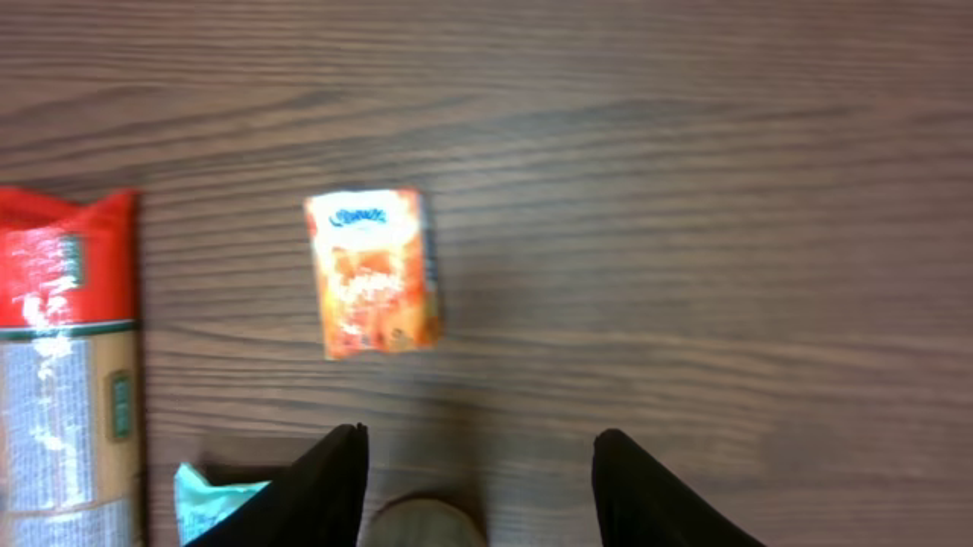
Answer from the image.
In a horizontally flipped copy of this image, which side of the packet located at (x=69, y=386) would the orange Kleenex tissue pack be on, right or left? -> left
In the camera image, with column numbers increasing rightward, does the orange Kleenex tissue pack have a larger or smaller column number than the gripper? -> smaller
To approach the packet located at (x=69, y=386) from its side facing toward the gripper, should you come in from the right or left, in the camera's view? -> right
With y growing downward, would a filter keeping objects whose y is greater than the y of the packet located at (x=69, y=386) keep the orange Kleenex tissue pack? -> no
